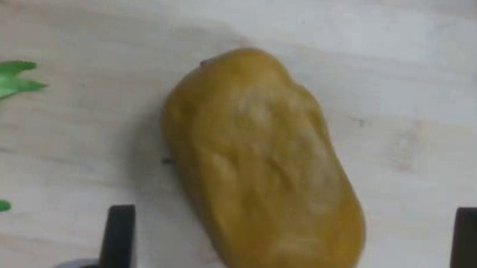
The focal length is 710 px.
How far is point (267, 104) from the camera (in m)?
0.249
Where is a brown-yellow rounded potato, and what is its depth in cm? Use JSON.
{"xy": [245, 131], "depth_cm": 24.5}
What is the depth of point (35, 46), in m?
0.290
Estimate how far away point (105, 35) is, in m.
0.294
